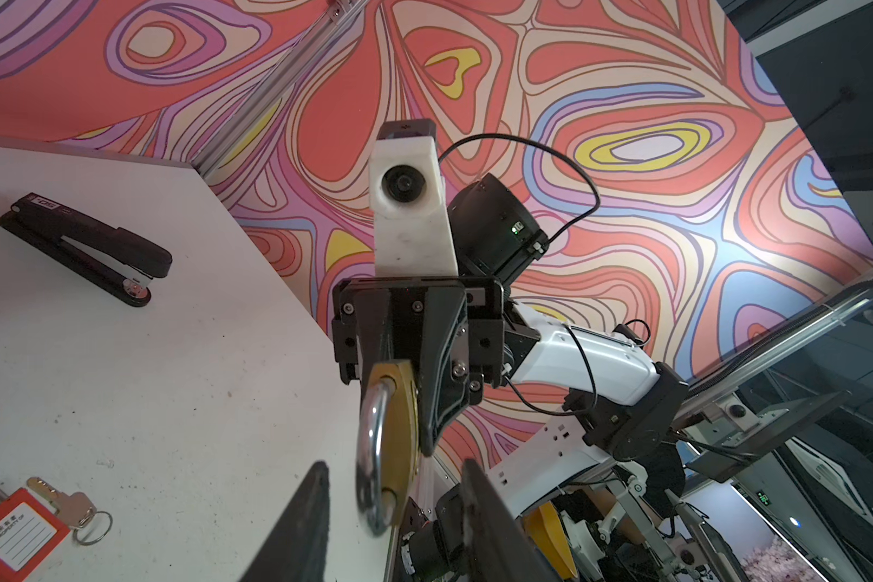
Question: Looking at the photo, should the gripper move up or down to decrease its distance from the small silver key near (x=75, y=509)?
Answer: Down.

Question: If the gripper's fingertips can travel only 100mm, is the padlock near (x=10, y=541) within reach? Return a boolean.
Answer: False

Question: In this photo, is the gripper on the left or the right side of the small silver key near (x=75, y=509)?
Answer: Right.

